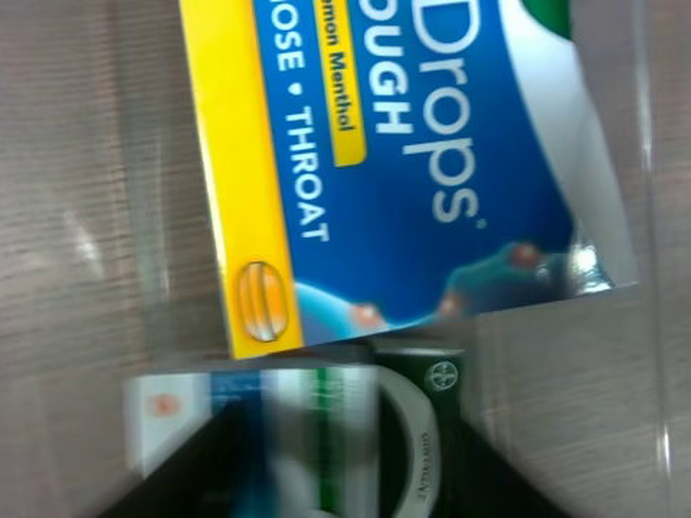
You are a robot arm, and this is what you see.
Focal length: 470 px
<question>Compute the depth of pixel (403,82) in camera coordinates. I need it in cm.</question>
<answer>8</answer>
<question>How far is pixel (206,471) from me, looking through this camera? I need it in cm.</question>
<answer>8</answer>
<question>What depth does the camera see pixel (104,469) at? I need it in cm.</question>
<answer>14</answer>
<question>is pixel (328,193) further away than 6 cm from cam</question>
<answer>Yes.</answer>
